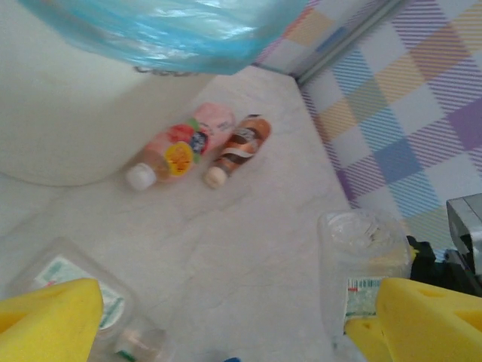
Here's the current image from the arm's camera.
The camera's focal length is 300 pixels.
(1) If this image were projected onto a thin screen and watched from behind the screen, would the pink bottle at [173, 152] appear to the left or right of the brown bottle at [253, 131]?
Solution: right
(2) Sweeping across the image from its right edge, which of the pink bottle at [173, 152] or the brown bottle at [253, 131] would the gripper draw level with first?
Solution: the brown bottle
